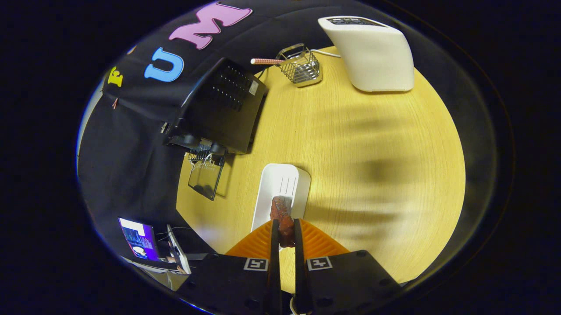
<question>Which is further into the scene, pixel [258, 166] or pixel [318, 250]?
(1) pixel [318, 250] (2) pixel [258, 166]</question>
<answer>2</answer>
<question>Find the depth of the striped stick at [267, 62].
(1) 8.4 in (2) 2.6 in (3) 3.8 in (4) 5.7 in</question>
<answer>1</answer>
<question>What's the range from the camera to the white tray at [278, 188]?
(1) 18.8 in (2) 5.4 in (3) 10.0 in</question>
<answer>3</answer>
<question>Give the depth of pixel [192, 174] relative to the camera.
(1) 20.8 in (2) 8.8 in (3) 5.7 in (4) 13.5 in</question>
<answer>1</answer>
